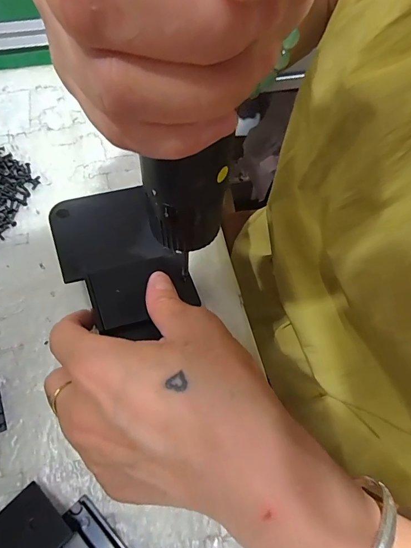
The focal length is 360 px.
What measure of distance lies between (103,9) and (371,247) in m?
0.159

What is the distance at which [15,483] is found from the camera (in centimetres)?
18.6

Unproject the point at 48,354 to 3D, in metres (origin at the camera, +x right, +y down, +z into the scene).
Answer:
(-0.096, 0.051, 0.219)

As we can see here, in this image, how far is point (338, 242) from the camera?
0.707ft

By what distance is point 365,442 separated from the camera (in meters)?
0.280

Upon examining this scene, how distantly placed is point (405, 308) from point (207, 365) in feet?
0.343

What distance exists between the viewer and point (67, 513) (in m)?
0.180

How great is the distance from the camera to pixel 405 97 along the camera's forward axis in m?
0.146

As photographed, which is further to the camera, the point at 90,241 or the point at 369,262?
the point at 90,241

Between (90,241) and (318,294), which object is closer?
(90,241)

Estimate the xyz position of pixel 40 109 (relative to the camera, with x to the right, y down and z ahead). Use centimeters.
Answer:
(-13.7, -13.5, 30.9)

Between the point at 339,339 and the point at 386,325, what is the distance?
0.079 meters

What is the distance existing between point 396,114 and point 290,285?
0.472ft

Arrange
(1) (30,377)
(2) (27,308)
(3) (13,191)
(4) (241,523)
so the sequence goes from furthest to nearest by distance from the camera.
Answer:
(3) (13,191), (2) (27,308), (1) (30,377), (4) (241,523)

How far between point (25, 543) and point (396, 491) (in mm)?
259

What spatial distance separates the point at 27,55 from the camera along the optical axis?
355mm

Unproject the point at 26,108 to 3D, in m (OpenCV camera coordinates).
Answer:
(-0.149, -0.136, 0.310)

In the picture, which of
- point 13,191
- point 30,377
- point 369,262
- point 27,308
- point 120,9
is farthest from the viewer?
point 13,191

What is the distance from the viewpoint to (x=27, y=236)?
0.843 ft

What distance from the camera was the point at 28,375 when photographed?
0.694 feet

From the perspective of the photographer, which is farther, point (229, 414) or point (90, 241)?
point (90, 241)

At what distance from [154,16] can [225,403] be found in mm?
111

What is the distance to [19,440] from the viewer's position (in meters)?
0.196
